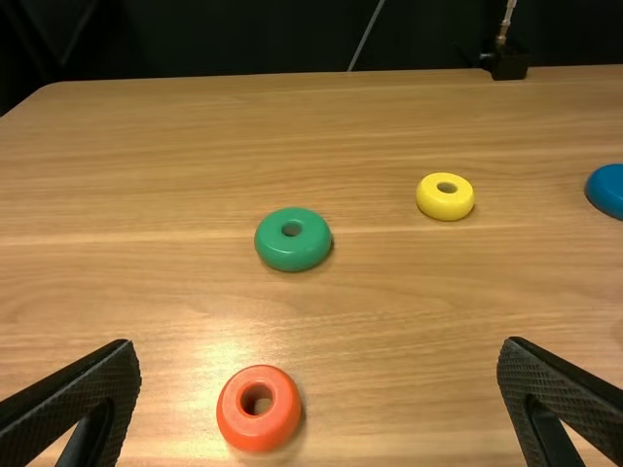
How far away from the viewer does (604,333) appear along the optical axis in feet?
0.775

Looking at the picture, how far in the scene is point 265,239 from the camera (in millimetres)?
278

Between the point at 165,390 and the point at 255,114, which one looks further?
the point at 255,114

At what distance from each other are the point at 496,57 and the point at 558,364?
569 mm

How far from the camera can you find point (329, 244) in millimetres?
285

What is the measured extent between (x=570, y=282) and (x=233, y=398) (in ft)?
0.786

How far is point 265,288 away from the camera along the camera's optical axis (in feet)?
0.886

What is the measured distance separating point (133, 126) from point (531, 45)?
0.590 meters

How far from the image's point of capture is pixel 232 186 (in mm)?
362

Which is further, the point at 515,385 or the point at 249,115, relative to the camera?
the point at 249,115

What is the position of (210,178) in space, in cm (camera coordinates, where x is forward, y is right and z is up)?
(37.3, -10.2, 5.2)

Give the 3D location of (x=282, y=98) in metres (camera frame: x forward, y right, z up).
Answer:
(0.507, -0.043, 0.177)

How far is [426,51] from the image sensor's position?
1.944 feet

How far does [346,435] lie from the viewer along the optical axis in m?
0.197

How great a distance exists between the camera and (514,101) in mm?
483

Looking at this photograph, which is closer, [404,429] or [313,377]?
[404,429]

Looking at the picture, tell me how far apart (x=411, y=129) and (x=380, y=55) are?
22.7cm
